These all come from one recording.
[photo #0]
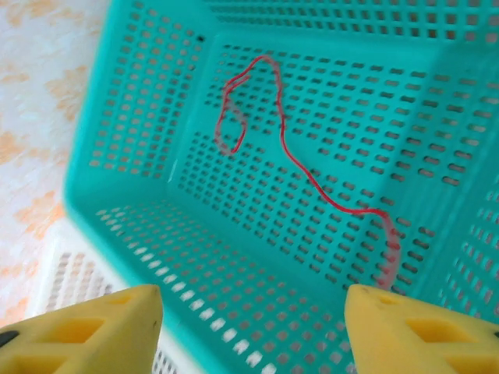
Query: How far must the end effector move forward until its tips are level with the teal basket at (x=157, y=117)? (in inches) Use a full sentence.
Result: To be level with the teal basket at (x=157, y=117), the gripper must still advance 10.2 inches.
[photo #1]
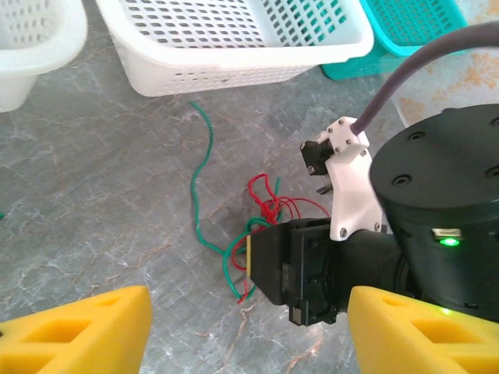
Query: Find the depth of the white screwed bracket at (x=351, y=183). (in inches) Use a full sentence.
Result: By my estimate, the white screwed bracket at (x=351, y=183) is 7.8 inches from the camera.
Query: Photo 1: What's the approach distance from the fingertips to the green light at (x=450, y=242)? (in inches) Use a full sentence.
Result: Along where the gripper points, the separation between its tips and the green light at (x=450, y=242) is 0.4 inches.
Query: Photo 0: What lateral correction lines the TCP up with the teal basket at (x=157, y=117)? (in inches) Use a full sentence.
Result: The lateral move that lines the hand up with the teal basket at (x=157, y=117) is 4.1 inches left.
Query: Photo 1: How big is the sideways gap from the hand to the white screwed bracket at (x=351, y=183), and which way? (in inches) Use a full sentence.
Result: For the fingers to line up with the white screwed bracket at (x=351, y=183), the hand should shift 2.6 inches right.
